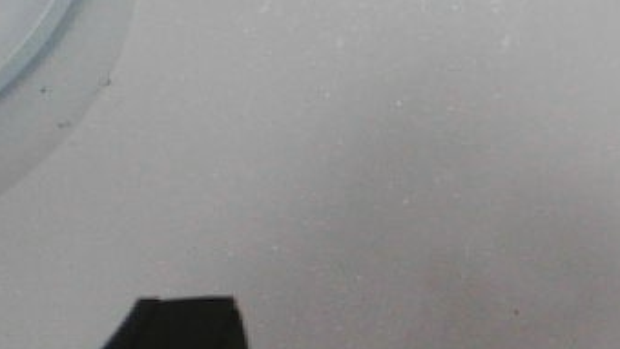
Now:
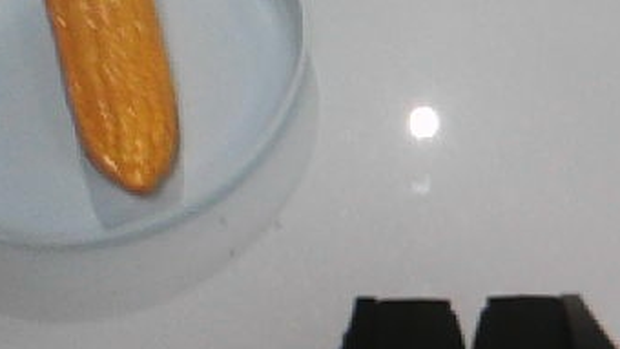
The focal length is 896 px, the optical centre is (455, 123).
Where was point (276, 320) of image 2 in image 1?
[128, 193]
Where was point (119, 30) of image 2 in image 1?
out of view
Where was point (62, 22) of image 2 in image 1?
out of view
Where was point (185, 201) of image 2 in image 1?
out of view
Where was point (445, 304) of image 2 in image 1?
on the gripper
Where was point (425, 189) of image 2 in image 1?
[276, 5]
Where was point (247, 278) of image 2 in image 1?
[86, 152]
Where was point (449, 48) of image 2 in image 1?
out of view
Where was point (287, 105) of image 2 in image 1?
out of view
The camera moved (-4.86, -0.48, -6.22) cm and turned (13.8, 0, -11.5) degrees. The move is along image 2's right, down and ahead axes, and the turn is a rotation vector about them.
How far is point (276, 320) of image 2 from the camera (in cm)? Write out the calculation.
In image 1: (128, 193)
Lens distortion: small
Without the rotation = (128, 193) rotated by (-13.8, 0, 11.5) degrees = (85, 346)
Shift in x = 85 - 276 = -191 px
Pixels from centre = 85 - 455 = -370 px
Depth = (focal length * move right - pixels from centre * move ahead) / shift = (896 * (-4.86) - (-370) * (-6.22)) / (-191) = (-4354.56 - 2301.4) / (-191) = -6655.96 / (-191) = 34.8 cm
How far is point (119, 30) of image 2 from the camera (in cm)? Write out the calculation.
In image 1: out of view, so can't triangulate
Estimated depth: about 38.5 cm
